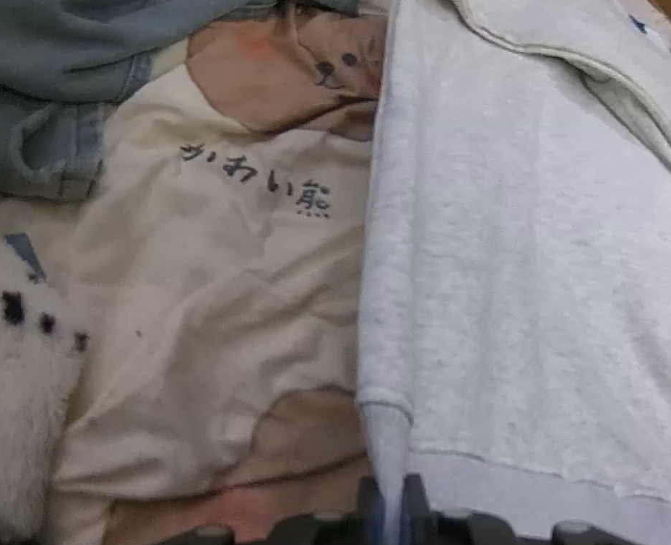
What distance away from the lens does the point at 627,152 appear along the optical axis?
1.379 feet

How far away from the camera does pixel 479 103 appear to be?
37.3 centimetres

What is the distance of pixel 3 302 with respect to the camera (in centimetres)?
18.9

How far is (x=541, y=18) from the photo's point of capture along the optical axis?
0.453 m

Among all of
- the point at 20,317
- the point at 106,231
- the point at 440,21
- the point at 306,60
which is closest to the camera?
the point at 20,317

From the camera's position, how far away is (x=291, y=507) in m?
0.238

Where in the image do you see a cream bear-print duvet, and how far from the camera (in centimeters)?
(217, 289), 26.1 centimeters

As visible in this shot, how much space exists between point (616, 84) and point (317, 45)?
28.9 cm

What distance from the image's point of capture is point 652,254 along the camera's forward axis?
38.1 cm

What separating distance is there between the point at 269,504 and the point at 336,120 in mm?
228

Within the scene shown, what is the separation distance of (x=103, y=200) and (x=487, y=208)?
23.1 centimetres

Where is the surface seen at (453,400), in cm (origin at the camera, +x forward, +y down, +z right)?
(26.0, 6.5, 6.0)

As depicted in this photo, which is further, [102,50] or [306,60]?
[306,60]

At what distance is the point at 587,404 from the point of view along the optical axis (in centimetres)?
29.6

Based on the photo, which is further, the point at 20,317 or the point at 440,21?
the point at 440,21

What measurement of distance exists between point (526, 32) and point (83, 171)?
1.287 ft

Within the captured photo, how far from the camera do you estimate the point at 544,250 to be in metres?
0.339

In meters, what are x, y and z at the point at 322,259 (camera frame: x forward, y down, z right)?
(0.291, -0.007, -0.007)
